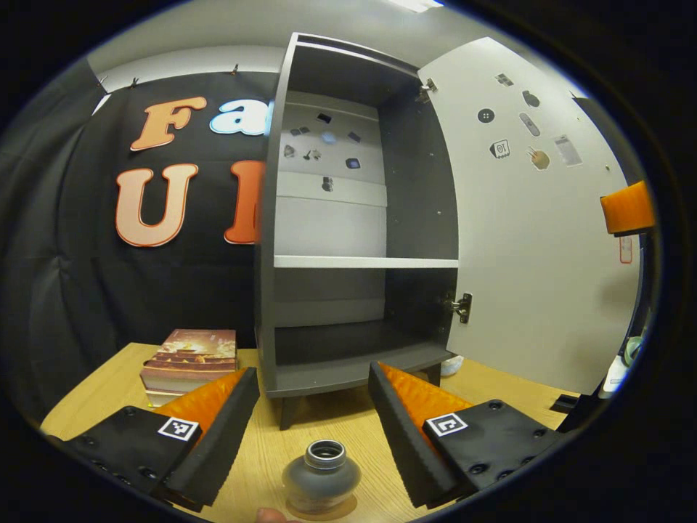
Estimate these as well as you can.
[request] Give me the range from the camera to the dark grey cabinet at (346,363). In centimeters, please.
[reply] ~36.3 cm
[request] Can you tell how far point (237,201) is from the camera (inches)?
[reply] ~23.8 in
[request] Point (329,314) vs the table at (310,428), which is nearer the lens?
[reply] the table at (310,428)
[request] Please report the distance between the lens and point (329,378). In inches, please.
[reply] ~12.2 in
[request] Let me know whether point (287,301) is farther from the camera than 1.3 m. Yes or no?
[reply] no
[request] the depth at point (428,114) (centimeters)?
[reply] ~44.6 cm
